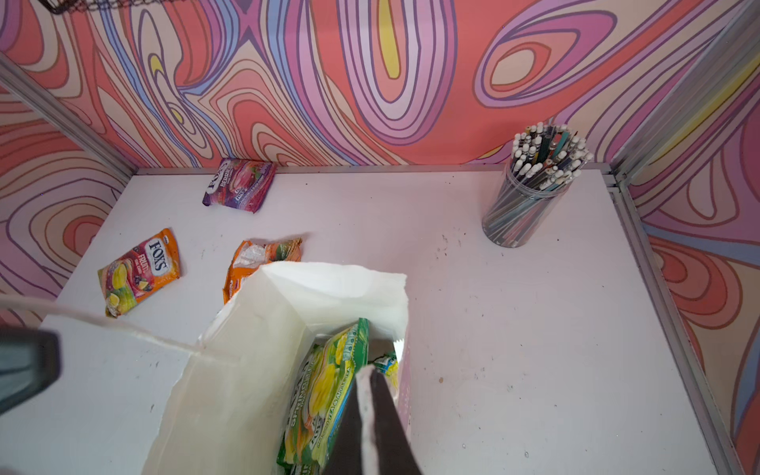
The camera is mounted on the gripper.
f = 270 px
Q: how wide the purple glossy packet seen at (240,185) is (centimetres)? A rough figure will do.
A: 14 cm
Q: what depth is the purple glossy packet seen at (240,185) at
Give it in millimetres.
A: 601 mm
